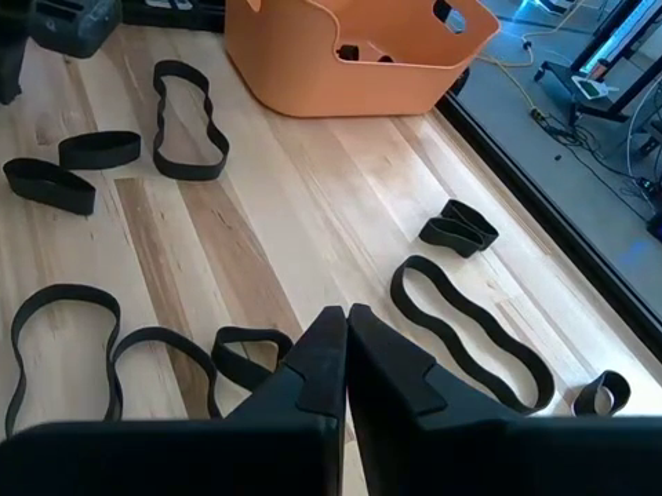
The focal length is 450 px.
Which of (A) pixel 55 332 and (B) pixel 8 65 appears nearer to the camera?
(A) pixel 55 332

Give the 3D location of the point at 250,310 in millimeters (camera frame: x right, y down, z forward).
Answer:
(-54, 41, 294)

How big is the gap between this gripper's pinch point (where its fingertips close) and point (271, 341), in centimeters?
18.1

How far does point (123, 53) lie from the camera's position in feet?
1.360

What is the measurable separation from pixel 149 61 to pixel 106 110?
0.093 metres

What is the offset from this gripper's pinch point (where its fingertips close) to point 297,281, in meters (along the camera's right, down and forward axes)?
(-0.029, 0.006, 0.214)

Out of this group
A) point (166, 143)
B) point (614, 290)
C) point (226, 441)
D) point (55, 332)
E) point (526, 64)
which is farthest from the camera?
point (526, 64)

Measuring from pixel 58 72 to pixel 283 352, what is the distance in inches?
12.09

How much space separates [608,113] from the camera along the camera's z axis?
301.7 cm

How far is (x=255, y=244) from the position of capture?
0.330 m

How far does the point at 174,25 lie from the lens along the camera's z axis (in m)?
0.471

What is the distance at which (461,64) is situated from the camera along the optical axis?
0.482 metres

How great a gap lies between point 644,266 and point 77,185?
2579mm

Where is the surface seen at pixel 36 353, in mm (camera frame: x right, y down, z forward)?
(-156, 56, 227)

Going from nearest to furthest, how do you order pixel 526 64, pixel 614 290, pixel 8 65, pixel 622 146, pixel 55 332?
pixel 55 332 → pixel 8 65 → pixel 614 290 → pixel 622 146 → pixel 526 64

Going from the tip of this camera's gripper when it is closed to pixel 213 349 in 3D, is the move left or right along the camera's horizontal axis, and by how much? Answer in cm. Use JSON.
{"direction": "left", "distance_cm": 7.5}

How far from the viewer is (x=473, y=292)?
1.266 ft

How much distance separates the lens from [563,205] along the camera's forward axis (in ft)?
7.617

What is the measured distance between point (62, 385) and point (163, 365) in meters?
0.051

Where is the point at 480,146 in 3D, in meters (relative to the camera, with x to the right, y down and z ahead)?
(0.176, -0.120, 0.539)

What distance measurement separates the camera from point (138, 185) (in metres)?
0.323

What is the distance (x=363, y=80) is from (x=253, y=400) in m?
0.419

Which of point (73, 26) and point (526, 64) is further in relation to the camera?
point (526, 64)

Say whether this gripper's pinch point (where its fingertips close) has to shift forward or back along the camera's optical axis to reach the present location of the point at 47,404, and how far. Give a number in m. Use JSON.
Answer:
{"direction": "forward", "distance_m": 0.105}

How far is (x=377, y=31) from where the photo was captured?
0.596m

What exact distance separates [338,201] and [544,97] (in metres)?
3.274

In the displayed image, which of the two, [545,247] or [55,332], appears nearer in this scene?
[55,332]
